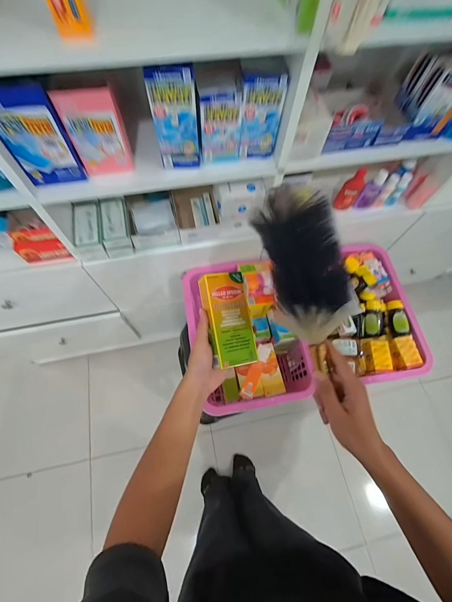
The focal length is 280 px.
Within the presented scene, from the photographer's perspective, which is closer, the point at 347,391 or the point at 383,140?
the point at 347,391

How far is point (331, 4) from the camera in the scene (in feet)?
1.167

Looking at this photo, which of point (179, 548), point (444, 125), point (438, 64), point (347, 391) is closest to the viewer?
point (347, 391)

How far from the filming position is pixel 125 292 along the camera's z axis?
0.889 m

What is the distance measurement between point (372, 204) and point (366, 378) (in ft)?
1.605

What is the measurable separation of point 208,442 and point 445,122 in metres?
1.230

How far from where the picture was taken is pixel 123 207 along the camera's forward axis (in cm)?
70.9

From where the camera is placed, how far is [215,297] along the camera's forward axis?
413 millimetres

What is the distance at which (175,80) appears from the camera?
0.419 m

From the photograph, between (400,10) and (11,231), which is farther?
(11,231)

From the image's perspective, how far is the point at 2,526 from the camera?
44.39 inches

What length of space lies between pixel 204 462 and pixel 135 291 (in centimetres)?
74.2

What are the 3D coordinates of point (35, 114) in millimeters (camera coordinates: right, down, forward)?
(-288, -283, 424)

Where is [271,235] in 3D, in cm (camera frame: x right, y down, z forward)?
(6.0, -8.7, 37.2)

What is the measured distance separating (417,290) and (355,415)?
1565mm

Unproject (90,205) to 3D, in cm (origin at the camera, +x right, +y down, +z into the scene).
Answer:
(-33.9, -23.8, 70.1)

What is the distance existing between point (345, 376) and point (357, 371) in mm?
447

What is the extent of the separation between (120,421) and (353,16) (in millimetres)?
1436

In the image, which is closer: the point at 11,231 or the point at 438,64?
the point at 438,64

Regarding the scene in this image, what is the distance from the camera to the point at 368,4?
32.8 cm

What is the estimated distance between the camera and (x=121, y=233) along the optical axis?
2.230 feet

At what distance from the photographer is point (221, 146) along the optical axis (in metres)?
0.537

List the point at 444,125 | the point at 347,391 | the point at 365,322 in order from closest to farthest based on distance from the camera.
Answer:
the point at 347,391 → the point at 444,125 → the point at 365,322
